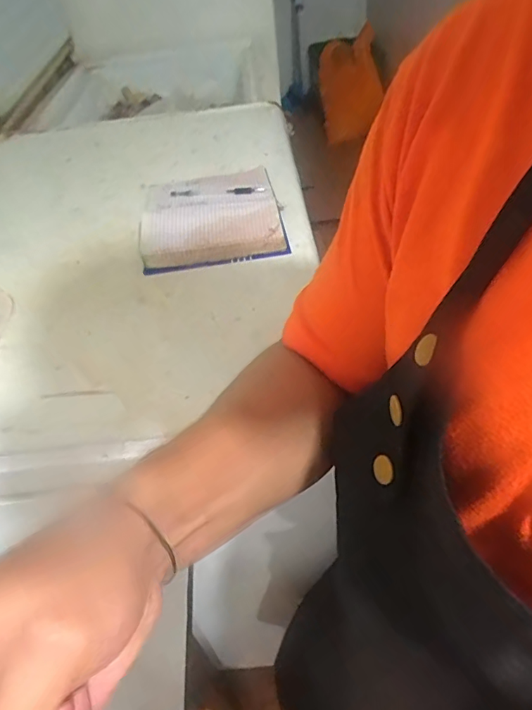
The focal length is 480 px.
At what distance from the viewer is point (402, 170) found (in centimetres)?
24.2

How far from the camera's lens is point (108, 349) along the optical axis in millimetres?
597

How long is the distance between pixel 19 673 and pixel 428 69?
289mm

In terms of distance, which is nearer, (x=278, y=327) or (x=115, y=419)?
(x=115, y=419)

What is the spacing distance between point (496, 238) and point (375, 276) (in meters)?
0.089

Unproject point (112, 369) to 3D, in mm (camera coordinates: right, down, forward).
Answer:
(-180, 17, 566)

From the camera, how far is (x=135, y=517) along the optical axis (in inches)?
8.14

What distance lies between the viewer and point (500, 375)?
0.201 m

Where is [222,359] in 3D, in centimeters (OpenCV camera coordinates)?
(-5.1, 0.5, 56.7)

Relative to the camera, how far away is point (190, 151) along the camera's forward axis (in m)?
1.029

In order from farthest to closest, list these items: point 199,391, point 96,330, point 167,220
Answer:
1. point 167,220
2. point 96,330
3. point 199,391

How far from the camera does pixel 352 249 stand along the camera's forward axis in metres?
0.298

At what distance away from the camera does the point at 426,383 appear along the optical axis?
8.99 inches

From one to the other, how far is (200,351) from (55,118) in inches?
47.07

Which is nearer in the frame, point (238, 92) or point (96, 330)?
point (96, 330)

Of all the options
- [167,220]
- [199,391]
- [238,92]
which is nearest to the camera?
[199,391]

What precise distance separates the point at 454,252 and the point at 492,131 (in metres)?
0.053

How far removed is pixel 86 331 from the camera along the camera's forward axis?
2.031ft

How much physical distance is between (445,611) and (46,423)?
1.408 ft

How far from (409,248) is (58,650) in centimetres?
22.1

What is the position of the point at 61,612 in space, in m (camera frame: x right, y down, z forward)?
(-0.066, 0.083, 0.156)

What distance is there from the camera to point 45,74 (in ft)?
4.426

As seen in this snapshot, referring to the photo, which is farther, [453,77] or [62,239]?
[62,239]
